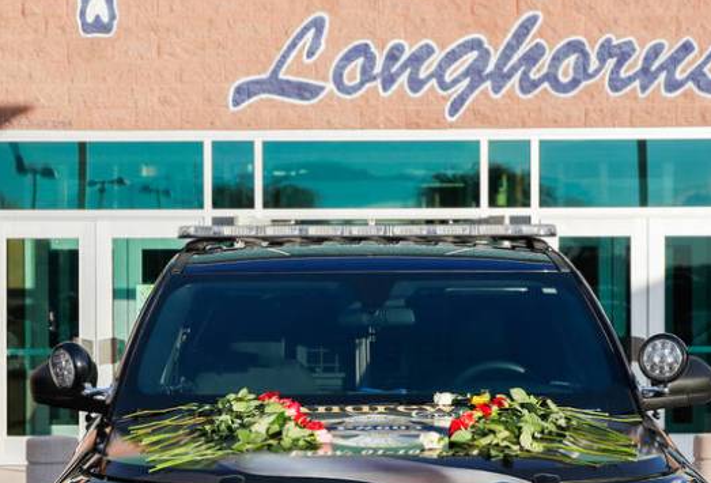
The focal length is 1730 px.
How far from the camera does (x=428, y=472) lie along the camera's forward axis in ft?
15.8

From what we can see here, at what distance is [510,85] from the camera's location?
18.0 meters

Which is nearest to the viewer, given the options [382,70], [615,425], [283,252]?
[615,425]

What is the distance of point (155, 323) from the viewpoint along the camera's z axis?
6.11 m

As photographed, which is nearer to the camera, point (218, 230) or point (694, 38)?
point (218, 230)

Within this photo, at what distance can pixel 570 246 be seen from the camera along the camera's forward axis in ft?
59.6

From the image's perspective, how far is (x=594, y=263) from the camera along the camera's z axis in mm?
18085

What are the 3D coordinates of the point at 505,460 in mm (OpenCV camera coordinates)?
(426, 624, 4927)

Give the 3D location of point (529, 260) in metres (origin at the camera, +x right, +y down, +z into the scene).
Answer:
(0.64, 0.07, 6.36)

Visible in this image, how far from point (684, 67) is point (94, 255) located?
6.43 metres

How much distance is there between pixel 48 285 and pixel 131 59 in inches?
98.4

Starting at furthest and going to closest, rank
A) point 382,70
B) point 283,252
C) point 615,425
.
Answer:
point 382,70, point 283,252, point 615,425

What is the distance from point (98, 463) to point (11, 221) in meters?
13.2

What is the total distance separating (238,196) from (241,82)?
3.87 ft

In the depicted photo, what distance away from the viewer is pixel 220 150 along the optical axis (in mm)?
18046

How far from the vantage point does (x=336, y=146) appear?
1809 cm

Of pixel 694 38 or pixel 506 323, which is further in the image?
pixel 694 38

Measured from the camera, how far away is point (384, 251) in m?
6.48

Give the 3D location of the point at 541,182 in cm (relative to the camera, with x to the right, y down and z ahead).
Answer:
(194, -61, 1812)

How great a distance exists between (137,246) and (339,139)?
239cm

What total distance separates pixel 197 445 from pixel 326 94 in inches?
514

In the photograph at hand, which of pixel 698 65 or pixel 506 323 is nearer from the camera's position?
pixel 506 323

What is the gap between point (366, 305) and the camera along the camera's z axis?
20.0ft
